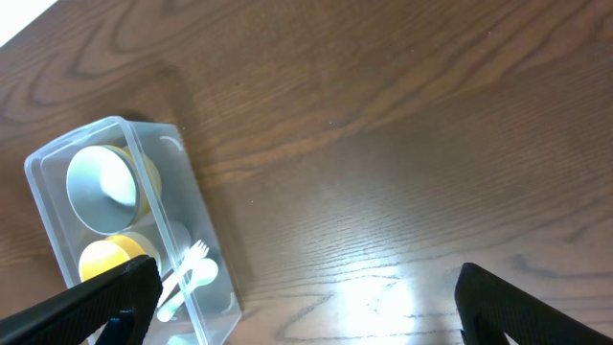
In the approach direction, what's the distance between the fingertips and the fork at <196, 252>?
approximately 237mm

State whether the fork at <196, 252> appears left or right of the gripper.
left

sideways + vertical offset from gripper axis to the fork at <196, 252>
135mm left, then 182mm down

